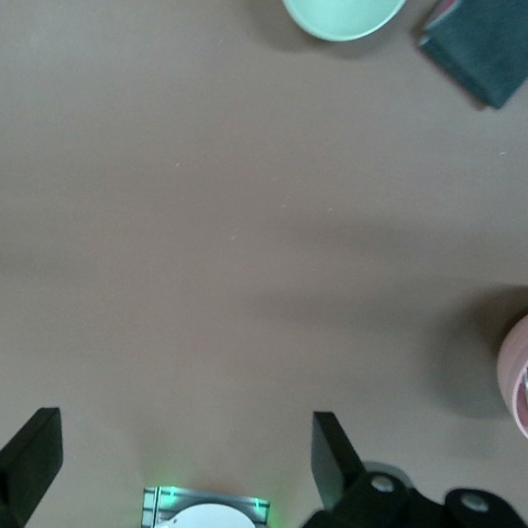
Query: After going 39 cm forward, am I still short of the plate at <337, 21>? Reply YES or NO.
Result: NO.
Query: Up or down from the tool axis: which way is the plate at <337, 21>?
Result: Up.
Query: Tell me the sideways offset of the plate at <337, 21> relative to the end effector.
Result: 12.9 cm to the right.
